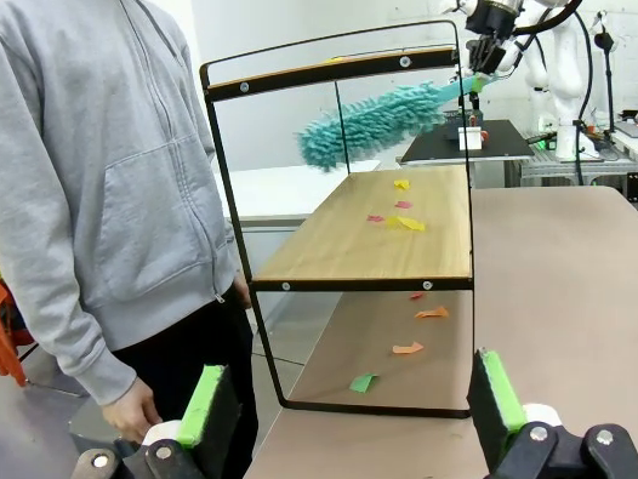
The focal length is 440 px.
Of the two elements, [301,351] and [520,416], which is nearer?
[520,416]

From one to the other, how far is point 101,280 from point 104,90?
262mm

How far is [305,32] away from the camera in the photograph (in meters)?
3.01

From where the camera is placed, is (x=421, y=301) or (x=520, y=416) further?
(x=421, y=301)

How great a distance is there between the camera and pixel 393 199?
1.836 ft

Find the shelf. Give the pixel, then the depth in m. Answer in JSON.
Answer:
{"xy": [365, 232], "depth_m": 0.466}

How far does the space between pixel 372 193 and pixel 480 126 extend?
1.76 metres

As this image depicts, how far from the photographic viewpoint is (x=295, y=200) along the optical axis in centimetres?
124.3

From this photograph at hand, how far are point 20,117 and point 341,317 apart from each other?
505mm

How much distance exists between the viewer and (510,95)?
3.01 metres

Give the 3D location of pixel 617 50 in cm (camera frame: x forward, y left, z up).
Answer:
(264.5, -234.1, 147.7)

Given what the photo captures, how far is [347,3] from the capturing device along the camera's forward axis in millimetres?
2993

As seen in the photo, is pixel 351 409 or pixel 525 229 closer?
pixel 351 409

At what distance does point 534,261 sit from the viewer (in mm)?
674

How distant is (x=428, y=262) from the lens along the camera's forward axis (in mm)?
377

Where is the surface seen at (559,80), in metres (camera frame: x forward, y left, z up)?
(1.664, -1.070, 0.705)

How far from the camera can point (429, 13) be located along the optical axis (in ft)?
9.47

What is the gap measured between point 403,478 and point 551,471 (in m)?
0.31
